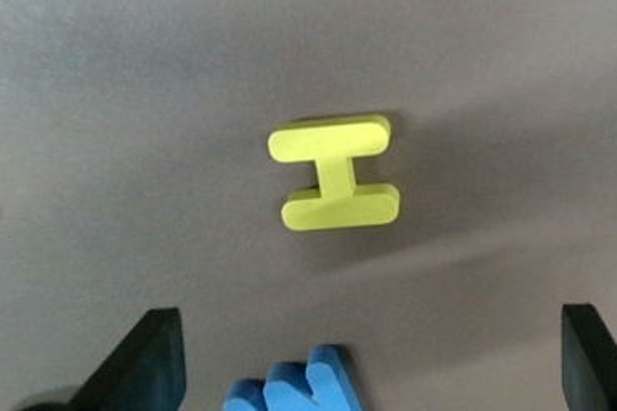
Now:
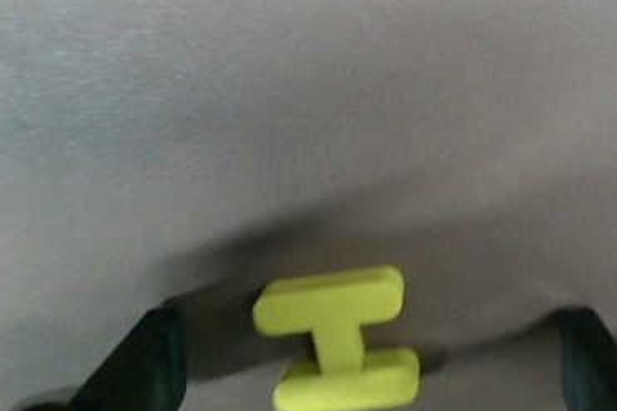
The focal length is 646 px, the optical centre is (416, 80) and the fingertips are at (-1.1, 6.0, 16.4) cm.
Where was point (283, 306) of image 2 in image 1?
[292, 138]
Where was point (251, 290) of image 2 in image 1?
[266, 130]
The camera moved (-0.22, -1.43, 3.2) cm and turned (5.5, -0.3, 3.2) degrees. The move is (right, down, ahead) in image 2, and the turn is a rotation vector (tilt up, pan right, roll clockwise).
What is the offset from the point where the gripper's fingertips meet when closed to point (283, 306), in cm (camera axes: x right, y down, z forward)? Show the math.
Match in image 1: (292, 138)
Lens distortion: small
Corrected for the turn = (292, 138) rotated by (-5.5, 0.3, -3.2) degrees = (299, 208)
Disparity in y = 208 - 306 = -98 px
Pixels from centre = 208 - 80 = 128 px
Depth = (focal length * move down - pixels from centre * move ahead) / disparity = (646 * (-1.43) - 128 * 3.2) / (-98) = (-923.78 - 409.6) / (-98) = -1333.38 / (-98) = 13.6 cm
Right of the camera = (x - centre x) * depth / focal length = (283 - 416) * 13.6 / 646 = -2.8 cm
Down from the camera = (y - centre y) * depth / focal length = (306 - 80) * 13.6 / 646 = 4.8 cm
From the fingertips = (right, down, depth) - fingertips = (-2.8, 4.8, 13.6) - (-1.1, 6.0, 16.4) = (-1.7, -1.2, -2.8) cm
Between the fingers? maybe
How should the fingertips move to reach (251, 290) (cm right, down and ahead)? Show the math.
Match in image 1: (266, 130)
Lens distortion: small
Corrected for the turn = (266, 130) rotated by (-5.5, 0.3, -3.2) degrees = (272, 201)
Disparity in y = 201 - 290 = -89 px
Pixels from centre = 201 - 80 = 121 px
Depth = (focal length * move down - pixels from centre * move ahead) / disparity = (646 * (-1.43) - 121 * 3.2) / (-89) = (-923.78 - 387.2) / (-89) = -1310.98 / (-89) = 14.7 cm
Right of the camera = (x - centre x) * depth / focal length = (251 - 416) * 14.7 / 646 = -3.8 cm
Down from the camera = (y - centre y) * depth / focal length = (290 - 80) * 14.7 / 646 = 4.8 cm
From the fingertips = (right, down, depth) - fingertips = (-3.8, 4.8, 14.7) - (-1.1, 6.0, 16.4) = (-2.7, -1.2, -1.7) cm
Between the fingers? maybe
